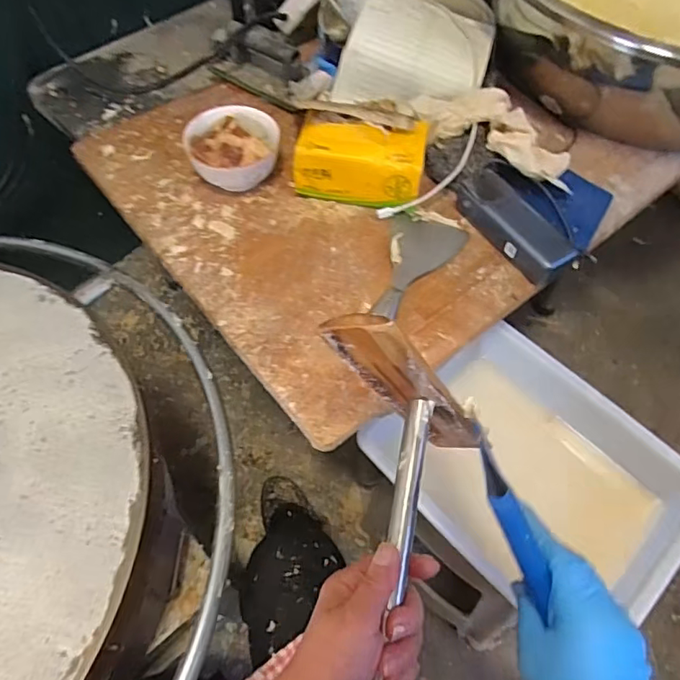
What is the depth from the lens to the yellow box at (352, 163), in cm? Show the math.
Edge pixels: (292, 162), (424, 165)
Real size across the line of sight ≈ 16.4 cm
Size in pixels = √((424 - 292)² + (165 - 162)²) = 132 px
Focal length ≈ 540 px
Distance = focal length · real size / size in pixels = 540 · 16.4 / 132 = 67.1 cm
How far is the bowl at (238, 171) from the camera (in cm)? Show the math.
Edge pixels: (181, 141), (280, 141)
Real size across the line of sight ≈ 12.6 cm
Size in pixels = 280 - 181 = 99 px
Distance = focal length · real size / size in pixels = 540 · 12.6 / 99 = 68.7 cm
